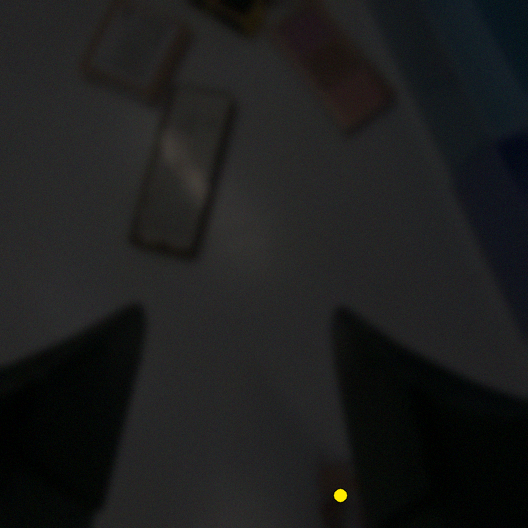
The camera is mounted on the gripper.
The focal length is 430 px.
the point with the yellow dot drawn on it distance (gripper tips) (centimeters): 21.1
